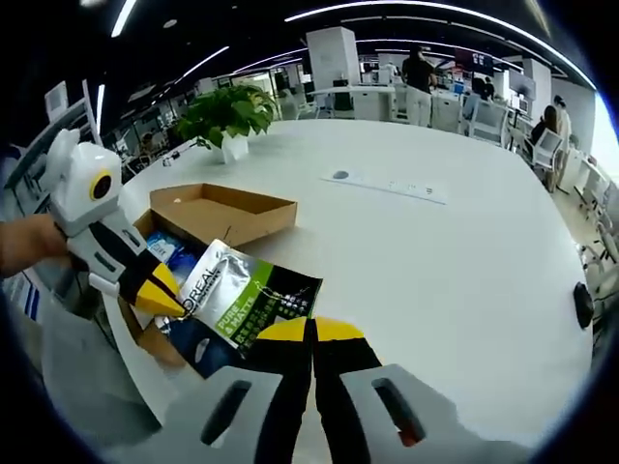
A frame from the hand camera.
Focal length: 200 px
**Question:** How far away does the surface at (356, 254) sit from the point where this was shot? In centimeters, please.
**Answer:** around 29.4 cm

**Question:** Estimate depth: the surface at (223, 302). In centimeters, please.
**Answer:** around 15.6 cm

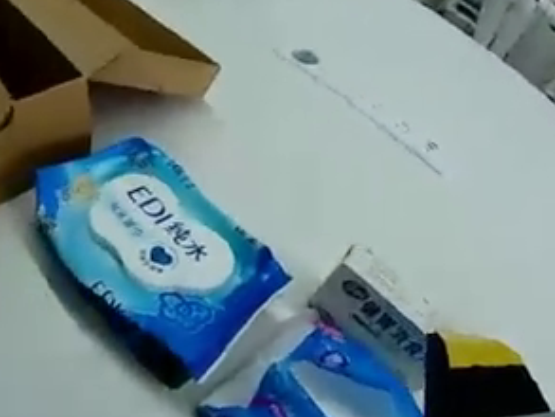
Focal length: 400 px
**Question:** How far away does the surface at (44, 103) sit from the point where this was shot? In centimeters, please.
**Answer:** around 24.2 cm

**Question:** Estimate depth: the surface at (190, 393). In centimeters, please.
**Answer:** around 24.1 cm

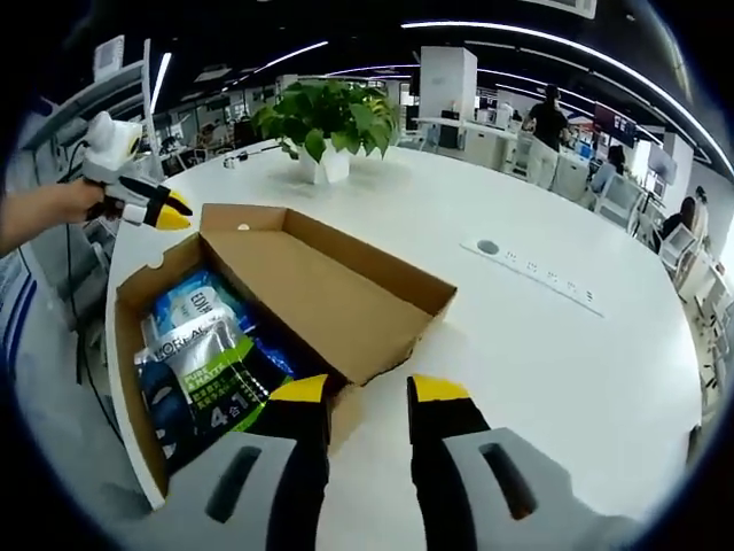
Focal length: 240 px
**Question:** How far away does the surface at (382, 276) sit from the point where this was shot? In centimeters, please.
**Answer:** around 28.7 cm

**Question:** Estimate depth: the surface at (346, 124). In centimeters, please.
**Answer:** around 48.4 cm

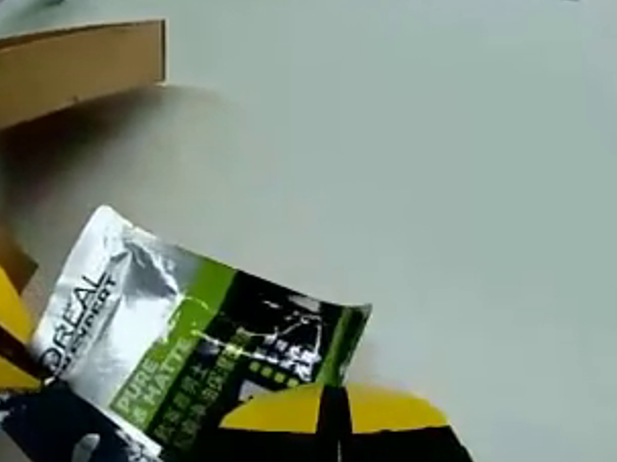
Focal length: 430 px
**Question:** How far away does the surface at (288, 165) sit from the point where this was shot? In centimeters, please.
**Answer:** around 19.9 cm

**Question:** Estimate depth: the surface at (94, 316). In centimeters, please.
**Answer:** around 16.6 cm

